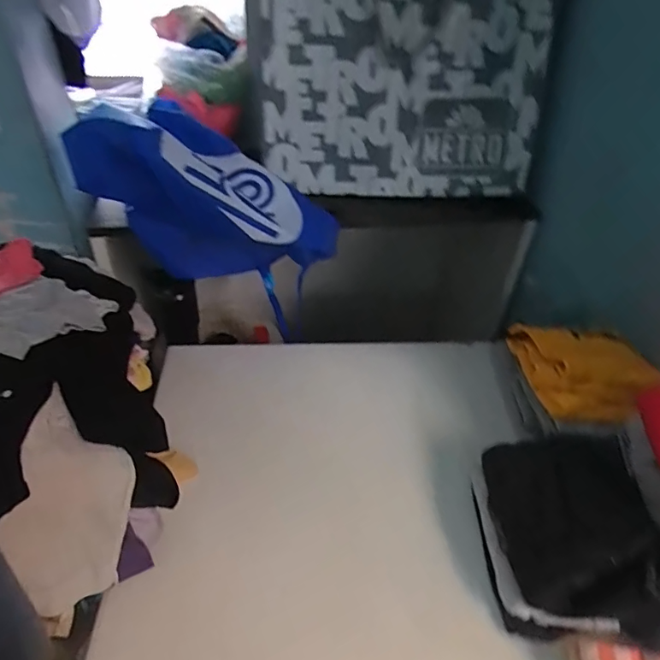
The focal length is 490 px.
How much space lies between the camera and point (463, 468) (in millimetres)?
710

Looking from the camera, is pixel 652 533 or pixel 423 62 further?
pixel 423 62

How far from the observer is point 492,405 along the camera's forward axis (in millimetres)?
783

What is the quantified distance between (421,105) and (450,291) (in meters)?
0.42

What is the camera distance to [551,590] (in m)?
0.54

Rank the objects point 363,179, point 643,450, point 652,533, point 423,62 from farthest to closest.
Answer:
1. point 363,179
2. point 423,62
3. point 643,450
4. point 652,533

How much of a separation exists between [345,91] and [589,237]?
460mm

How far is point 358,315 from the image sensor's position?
1.14 m

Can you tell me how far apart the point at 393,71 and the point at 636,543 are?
0.74m

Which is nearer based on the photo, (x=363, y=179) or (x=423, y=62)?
(x=423, y=62)

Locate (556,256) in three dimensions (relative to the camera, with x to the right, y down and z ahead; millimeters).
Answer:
(403, -130, 878)

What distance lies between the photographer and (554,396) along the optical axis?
732 millimetres

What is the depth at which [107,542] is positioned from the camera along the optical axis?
21.53 inches

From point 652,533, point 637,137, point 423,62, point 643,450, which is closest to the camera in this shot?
point 652,533

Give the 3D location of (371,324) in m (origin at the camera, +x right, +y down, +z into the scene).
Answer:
(0.097, -0.013, 1.158)

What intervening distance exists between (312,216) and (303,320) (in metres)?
0.32

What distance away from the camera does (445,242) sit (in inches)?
39.65

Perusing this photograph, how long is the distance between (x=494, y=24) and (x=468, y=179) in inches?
9.57

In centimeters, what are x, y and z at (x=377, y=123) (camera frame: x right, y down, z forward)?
(8.1, -35.2, 84.4)

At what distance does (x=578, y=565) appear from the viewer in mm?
536

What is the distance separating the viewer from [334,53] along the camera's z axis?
787mm

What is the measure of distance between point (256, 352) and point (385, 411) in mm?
256
